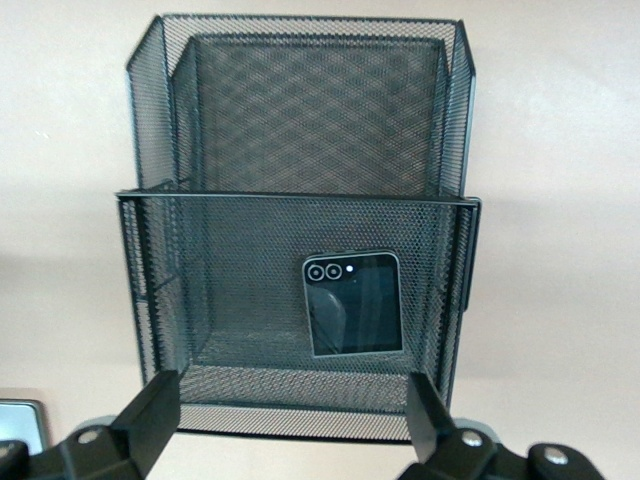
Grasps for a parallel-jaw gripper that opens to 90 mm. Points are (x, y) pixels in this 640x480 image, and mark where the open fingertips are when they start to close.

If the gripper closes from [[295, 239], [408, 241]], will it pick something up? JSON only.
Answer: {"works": false, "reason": "off_balance"}

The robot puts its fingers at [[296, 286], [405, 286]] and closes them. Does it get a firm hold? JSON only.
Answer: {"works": true}

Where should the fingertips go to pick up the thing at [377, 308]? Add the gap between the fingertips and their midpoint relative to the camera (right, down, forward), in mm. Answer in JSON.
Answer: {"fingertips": [[297, 300], [405, 291]], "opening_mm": 90, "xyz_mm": [24, 45, 321]}

